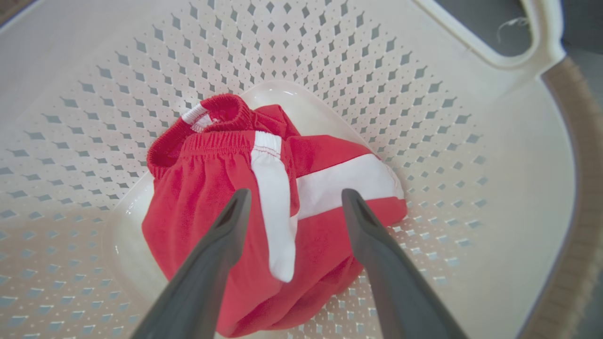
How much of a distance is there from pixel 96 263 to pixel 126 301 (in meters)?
0.040

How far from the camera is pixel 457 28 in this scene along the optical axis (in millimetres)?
95

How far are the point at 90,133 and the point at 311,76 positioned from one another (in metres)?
0.165

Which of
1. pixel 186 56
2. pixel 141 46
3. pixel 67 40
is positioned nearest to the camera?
pixel 67 40

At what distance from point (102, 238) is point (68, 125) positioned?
0.105m

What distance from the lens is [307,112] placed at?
20.6 centimetres

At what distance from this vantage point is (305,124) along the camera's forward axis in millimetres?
210

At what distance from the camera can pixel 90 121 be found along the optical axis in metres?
0.150

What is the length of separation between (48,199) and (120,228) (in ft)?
0.188

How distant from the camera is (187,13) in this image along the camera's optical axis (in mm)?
142

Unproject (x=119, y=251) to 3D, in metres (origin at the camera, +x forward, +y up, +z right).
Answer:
(0.191, -0.076, -0.156)

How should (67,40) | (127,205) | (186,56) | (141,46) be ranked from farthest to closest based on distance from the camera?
(127,205)
(186,56)
(141,46)
(67,40)

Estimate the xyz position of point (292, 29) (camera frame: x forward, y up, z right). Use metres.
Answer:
(0.153, 0.090, -0.006)

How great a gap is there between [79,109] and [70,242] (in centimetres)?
11.3

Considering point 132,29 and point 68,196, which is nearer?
point 132,29

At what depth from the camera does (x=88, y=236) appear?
184 mm

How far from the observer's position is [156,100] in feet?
0.583

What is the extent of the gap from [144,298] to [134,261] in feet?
0.104

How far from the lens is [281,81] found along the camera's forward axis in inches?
7.91

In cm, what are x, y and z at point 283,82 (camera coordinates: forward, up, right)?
(20.1, 7.1, -1.5)

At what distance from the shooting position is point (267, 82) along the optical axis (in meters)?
0.208

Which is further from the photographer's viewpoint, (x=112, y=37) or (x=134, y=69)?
(x=134, y=69)

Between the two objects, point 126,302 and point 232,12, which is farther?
point 126,302
